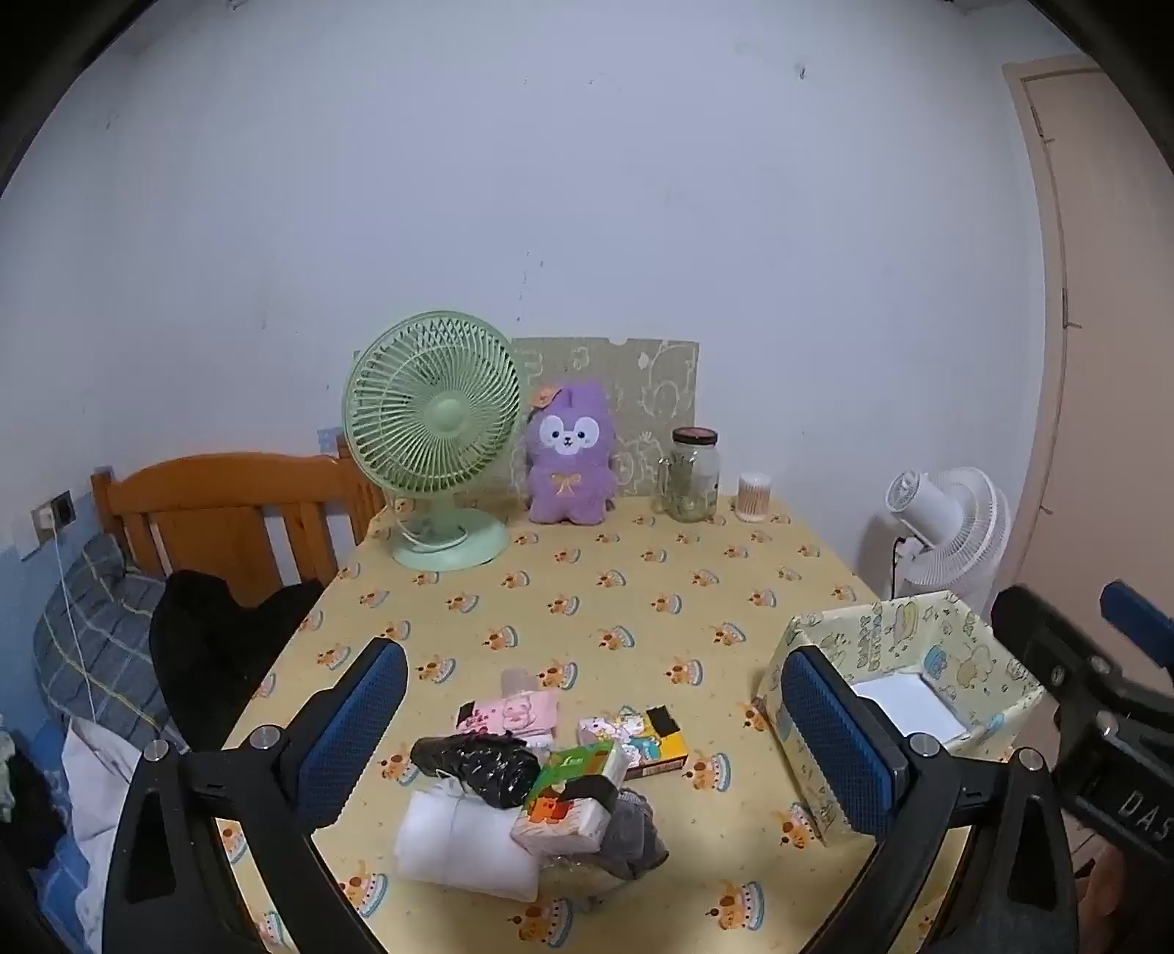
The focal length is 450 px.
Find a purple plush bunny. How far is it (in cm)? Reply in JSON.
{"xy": [572, 432], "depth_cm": 67.6}
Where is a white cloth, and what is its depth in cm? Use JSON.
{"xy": [454, 839], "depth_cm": 21.4}
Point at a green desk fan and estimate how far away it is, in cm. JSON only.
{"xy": [434, 395], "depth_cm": 44.6}
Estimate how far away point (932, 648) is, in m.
0.329
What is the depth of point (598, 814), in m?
0.200
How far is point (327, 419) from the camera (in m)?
0.699
